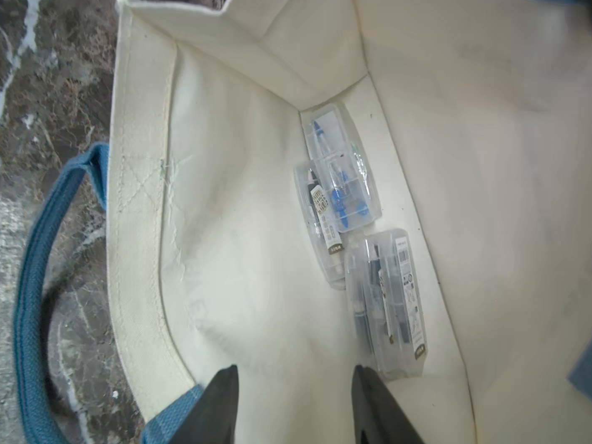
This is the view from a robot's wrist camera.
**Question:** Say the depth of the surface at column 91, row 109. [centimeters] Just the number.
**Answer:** 27.1

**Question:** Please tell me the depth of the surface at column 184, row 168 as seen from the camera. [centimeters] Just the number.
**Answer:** 14.9

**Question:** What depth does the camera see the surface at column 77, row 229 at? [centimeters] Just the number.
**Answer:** 24.6

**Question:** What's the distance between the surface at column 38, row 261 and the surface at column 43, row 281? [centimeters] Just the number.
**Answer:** 1.6

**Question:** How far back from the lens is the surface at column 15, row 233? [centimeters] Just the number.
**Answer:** 22.8

